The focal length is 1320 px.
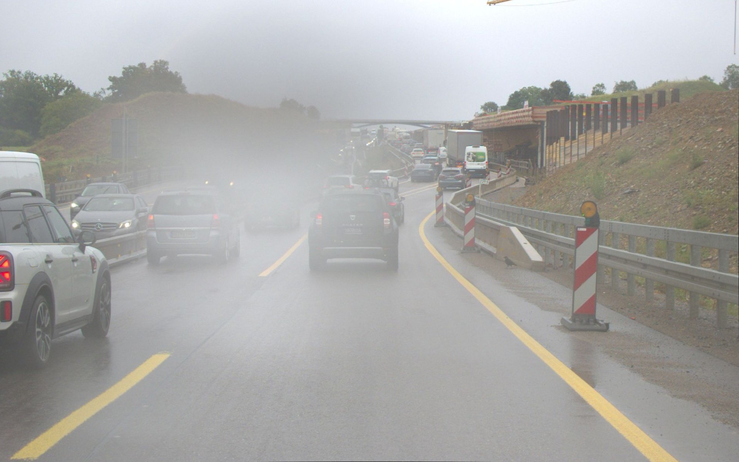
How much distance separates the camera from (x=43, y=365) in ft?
35.0

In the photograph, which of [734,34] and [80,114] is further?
[734,34]

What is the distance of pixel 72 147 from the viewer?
424 inches

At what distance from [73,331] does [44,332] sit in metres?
0.24

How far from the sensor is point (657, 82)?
15.2 metres

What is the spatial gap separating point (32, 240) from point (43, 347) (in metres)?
0.87

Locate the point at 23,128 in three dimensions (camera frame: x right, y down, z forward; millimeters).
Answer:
(-2798, -791, 10735)

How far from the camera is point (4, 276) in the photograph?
10.7 metres

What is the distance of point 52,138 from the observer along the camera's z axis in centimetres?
1082

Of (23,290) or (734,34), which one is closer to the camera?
(23,290)

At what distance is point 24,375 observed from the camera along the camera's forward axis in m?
10.7

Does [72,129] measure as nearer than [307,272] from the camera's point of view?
Yes

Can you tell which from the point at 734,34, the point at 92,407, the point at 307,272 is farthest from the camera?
the point at 307,272

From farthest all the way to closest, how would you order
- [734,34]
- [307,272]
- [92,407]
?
[307,272] > [734,34] > [92,407]

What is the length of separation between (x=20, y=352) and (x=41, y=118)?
1.87 m

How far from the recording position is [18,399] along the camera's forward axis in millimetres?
10559

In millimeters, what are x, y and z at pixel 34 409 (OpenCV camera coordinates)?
(-2617, 1425, 10363)

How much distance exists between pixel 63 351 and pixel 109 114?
1.95 metres

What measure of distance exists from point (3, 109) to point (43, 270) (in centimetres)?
135

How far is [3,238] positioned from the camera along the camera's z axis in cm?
1069

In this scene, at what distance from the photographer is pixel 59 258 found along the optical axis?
10625 mm

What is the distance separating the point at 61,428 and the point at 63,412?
1699 millimetres

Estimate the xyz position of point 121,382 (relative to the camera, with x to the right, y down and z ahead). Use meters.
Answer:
(-2.05, 1.29, 10.96)
